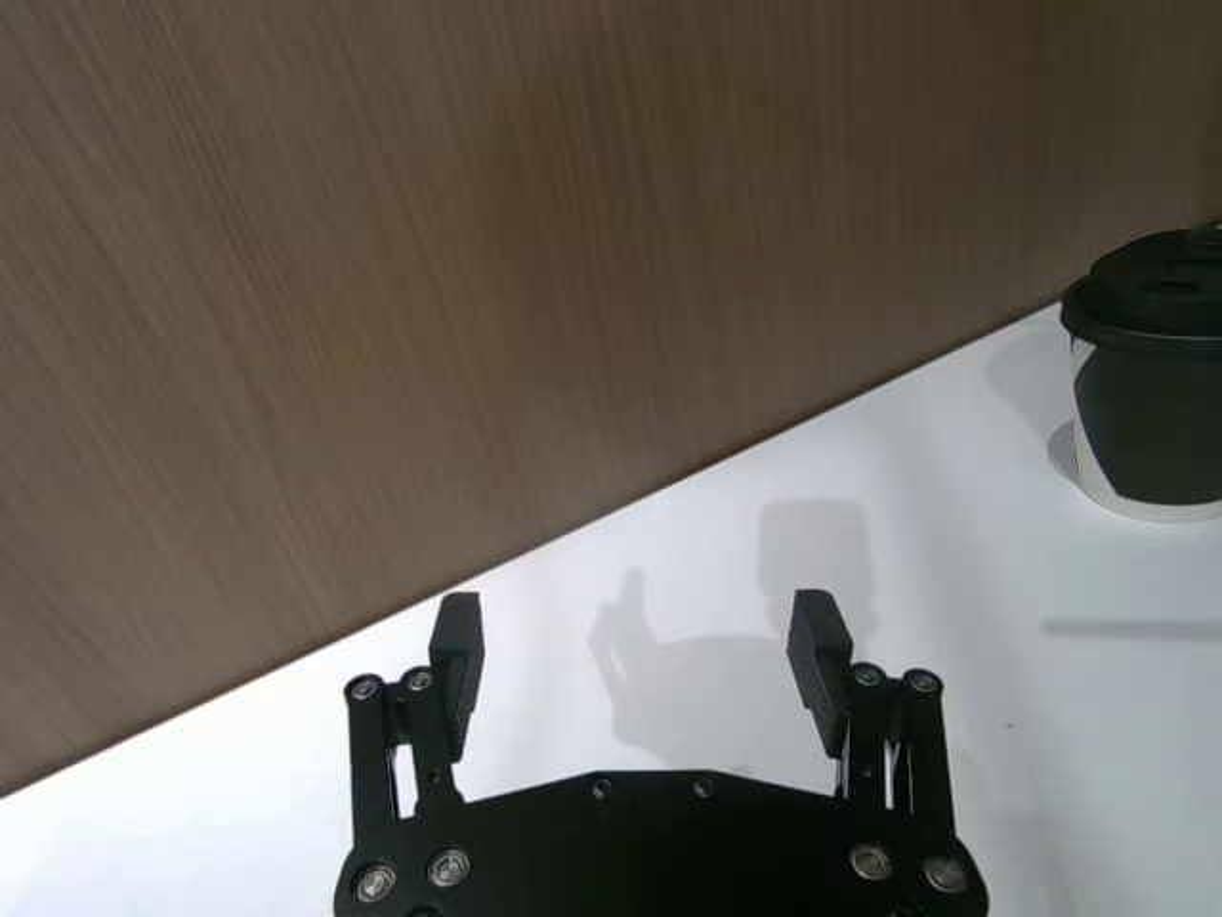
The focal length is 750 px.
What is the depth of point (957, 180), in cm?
45.5
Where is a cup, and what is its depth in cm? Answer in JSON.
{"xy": [1156, 373], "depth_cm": 29.2}
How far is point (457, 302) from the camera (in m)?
0.336
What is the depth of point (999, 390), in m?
0.455
